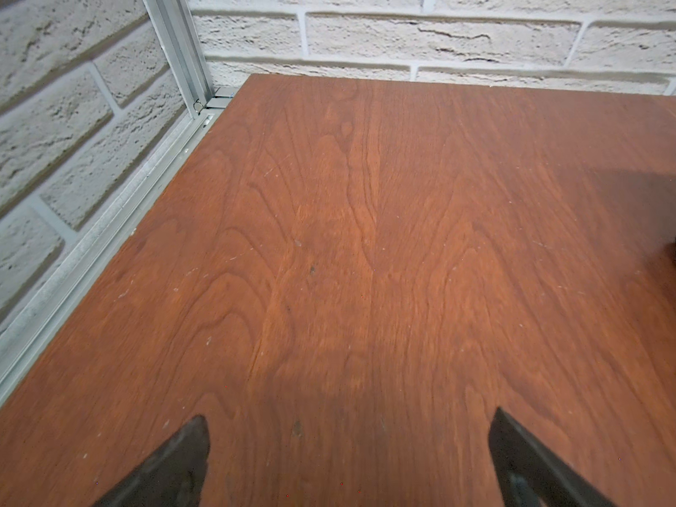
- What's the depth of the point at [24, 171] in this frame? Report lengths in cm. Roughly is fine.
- 23cm
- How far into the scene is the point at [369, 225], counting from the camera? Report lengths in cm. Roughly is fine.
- 23cm
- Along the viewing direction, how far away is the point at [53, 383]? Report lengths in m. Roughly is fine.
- 0.17m
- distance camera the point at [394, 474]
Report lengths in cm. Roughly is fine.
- 13cm
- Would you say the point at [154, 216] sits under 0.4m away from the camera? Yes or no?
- yes
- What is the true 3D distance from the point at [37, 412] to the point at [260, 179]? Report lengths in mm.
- 203mm
